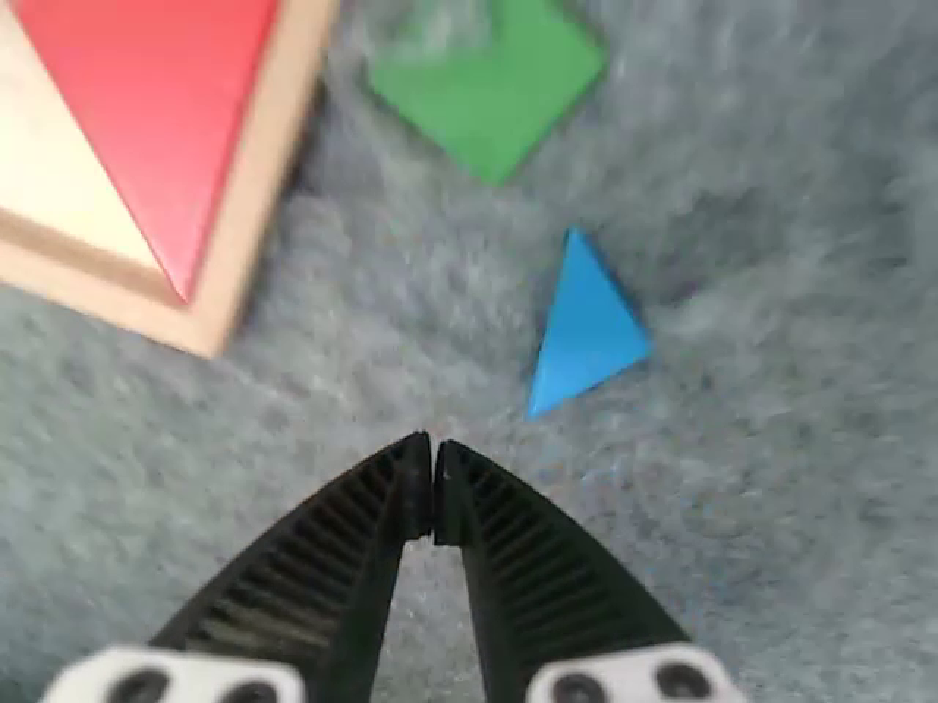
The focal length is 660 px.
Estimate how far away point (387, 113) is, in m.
0.141
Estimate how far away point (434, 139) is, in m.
0.143
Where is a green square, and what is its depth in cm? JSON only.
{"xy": [490, 76], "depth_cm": 13.4}
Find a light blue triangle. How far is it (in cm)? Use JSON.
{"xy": [586, 330], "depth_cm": 15.0}
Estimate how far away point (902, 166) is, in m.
0.143
